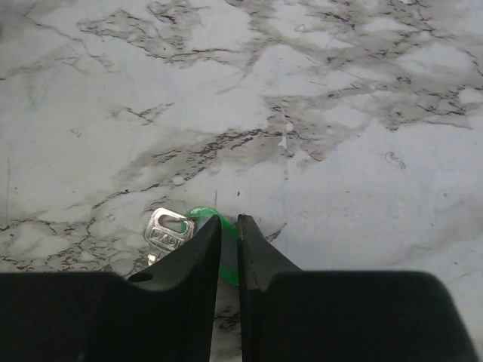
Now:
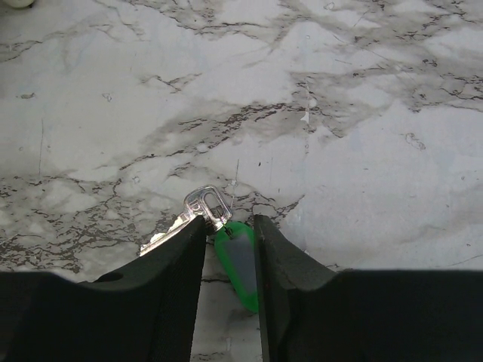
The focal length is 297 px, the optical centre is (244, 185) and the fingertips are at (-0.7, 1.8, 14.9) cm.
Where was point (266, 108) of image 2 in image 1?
[241, 136]
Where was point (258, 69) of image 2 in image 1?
[232, 96]
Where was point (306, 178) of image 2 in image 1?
[287, 205]
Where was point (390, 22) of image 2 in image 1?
[362, 41]
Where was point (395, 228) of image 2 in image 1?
[382, 250]
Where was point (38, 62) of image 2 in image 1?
[2, 100]
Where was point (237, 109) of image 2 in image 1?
[212, 138]
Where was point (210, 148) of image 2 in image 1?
[186, 180]
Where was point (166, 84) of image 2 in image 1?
[137, 115]
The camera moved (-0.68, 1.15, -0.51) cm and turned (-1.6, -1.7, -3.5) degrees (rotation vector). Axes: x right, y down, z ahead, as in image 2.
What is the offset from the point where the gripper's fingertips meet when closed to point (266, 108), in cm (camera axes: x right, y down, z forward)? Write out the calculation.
Match in image 1: (241, 136)
Lens distortion: small
Without the rotation = (241, 136) rotated by (1.6, 1.7, 3.5) degrees = (253, 128)
Shift in y = 128 - 108 = 20 px
Pixels from centre = 128 - 185 = -57 px
Depth = (focal length * move down - pixels from centre * move ahead) / shift = (297 * 1.15 - (-57) * (-0.51)) / 20 = (341.55 - 29.07) / 20 = 312.48 / 20 = 15.6 cm
Right of the camera = (x - centre x) * depth / focal length = (266 - 244) * 15.6 / 297 = 1.2 cm
Down from the camera = (y - centre y) * depth / focal length = (108 - 185) * 15.6 / 297 = -4.0 cm
Offset = (right, down, depth) - fingertips = (1.2, -4.0, 15.6) - (-0.7, 1.8, 14.9) = (1.9, -5.8, 0.7) cm
Between the fingers? no
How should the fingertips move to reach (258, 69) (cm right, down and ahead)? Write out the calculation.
Match in image 1: (232, 96)
Lens distortion: small
Without the rotation = (232, 96) rotated by (1.6, 1.7, 3.5) degrees = (247, 87)
Shift in y = 87 - 69 = 18 px
Pixels from centre = 87 - 185 = -98 px
Depth = (focal length * move down - pixels from centre * move ahead) / shift = (297 * 1.15 - (-98) * (-0.51)) / 18 = (341.55 - 49.98) / 18 = 291.57 / 18 = 16.2 cm
Right of the camera = (x - centre x) * depth / focal length = (258 - 244) * 16.2 / 297 = 0.8 cm
Down from the camera = (y - centre y) * depth / focal length = (69 - 185) * 16.2 / 297 = -6.3 cm
Offset = (right, down, depth) - fingertips = (0.8, -6.3, 16.2) - (-0.7, 1.8, 14.9) = (1.5, -8.1, 1.3) cm
Between the fingers? no
